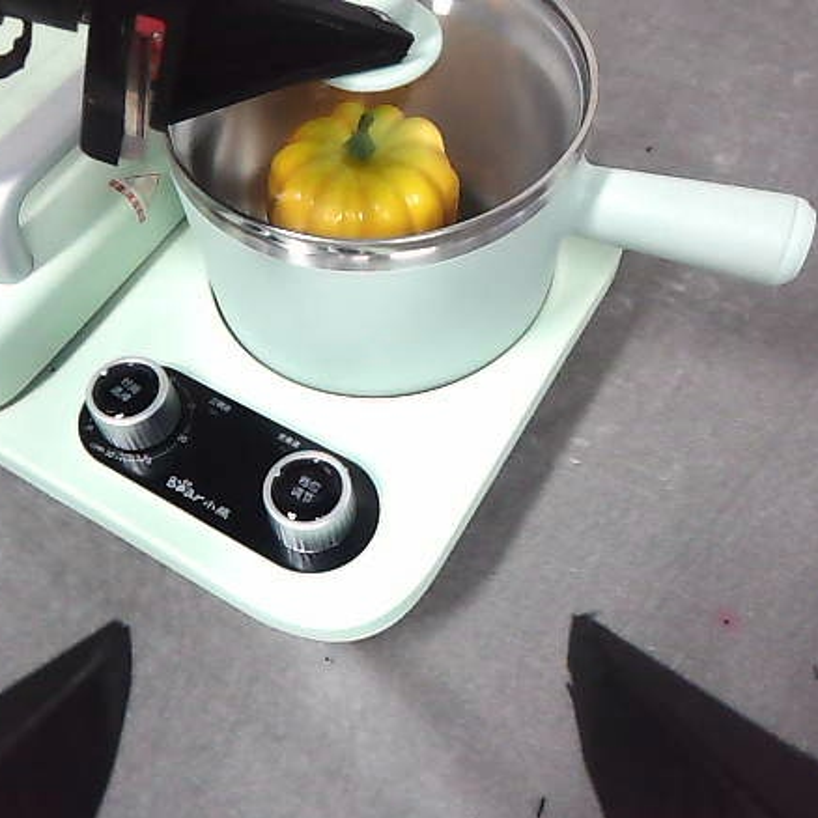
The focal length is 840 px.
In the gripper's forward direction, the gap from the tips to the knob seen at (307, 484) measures 176 mm.
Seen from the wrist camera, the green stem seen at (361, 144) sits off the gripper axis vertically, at 62 mm up.
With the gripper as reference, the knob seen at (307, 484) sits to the left.
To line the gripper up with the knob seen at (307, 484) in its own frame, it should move 15 mm left and 52 mm down.
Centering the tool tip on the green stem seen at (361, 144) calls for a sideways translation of 6 mm right.
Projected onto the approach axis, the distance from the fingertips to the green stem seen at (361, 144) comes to 258 mm.
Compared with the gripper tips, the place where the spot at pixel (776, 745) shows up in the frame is lower.
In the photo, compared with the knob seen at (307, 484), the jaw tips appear lower.
